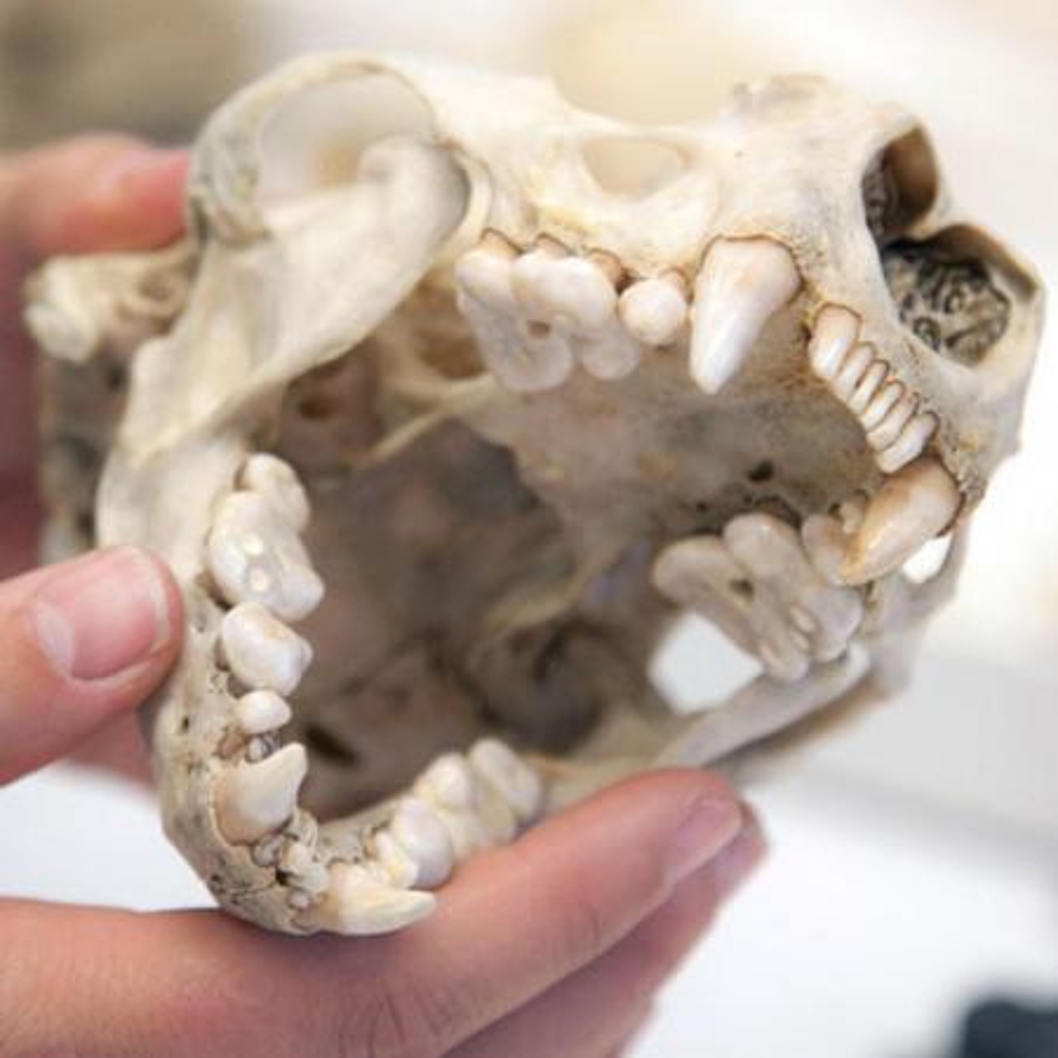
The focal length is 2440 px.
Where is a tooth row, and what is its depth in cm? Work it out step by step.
Location: (560, 313)
Edges: (459, 299), (682, 327)
Size in the image = sqrt((682 - 459)^2 + (327 - 299)^2) = 225 px
Physical size: about 2.3 cm
Distance = focal length * physical size / size in the image = 2440 * 2.3 / 225 = 24.9 cm
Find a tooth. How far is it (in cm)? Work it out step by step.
Location: (737, 304)
Edges: (699, 384), (767, 240)
Size in the image = sqrt((767 - 699)^2 + (384 - 240)^2) = 159 px
Physical size: about 1.5 cm
Distance = focal length * physical size / size in the image = 2440 * 1.5 / 159 = 23.0 cm
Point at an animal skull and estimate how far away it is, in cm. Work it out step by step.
Location: (523, 457)
Edges: (57, 548), (1009, 252)
Size in the image = sqrt((1009 - 57)^2 + (548 - 252)^2) = 997 px
Physical size: about 11.3 cm
Distance = focal length * physical size / size in the image = 2440 * 11.3 / 997 = 27.7 cm
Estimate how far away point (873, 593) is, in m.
0.267
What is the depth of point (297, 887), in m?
0.254
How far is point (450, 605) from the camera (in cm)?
32.9
